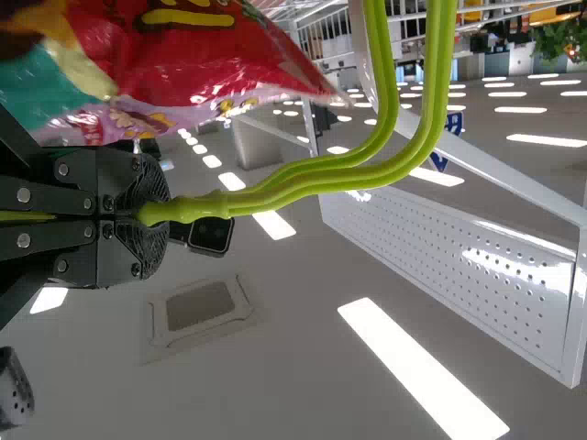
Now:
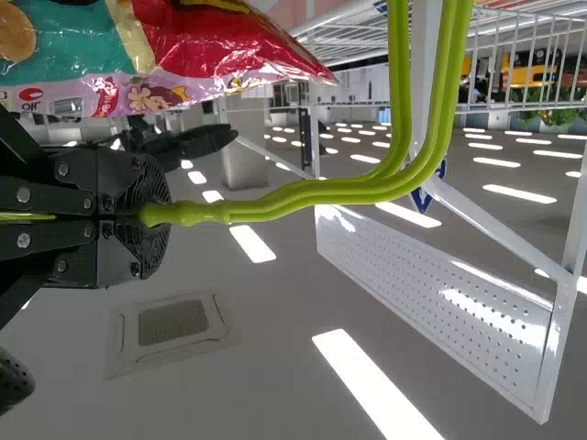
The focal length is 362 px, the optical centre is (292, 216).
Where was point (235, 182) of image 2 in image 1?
[249, 163]
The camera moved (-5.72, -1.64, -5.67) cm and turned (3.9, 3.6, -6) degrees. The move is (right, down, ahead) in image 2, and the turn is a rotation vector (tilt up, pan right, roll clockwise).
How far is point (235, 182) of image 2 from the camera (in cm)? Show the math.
Same point in image 1: (249, 163)
Lens distortion: small
Without the rotation = (249, 163) rotated by (-3.9, -3.6, 6) degrees = (231, 182)
Parallax in x = 231 - 235 = -4 px, too small to triangulate
Depth ~ 627.6 cm
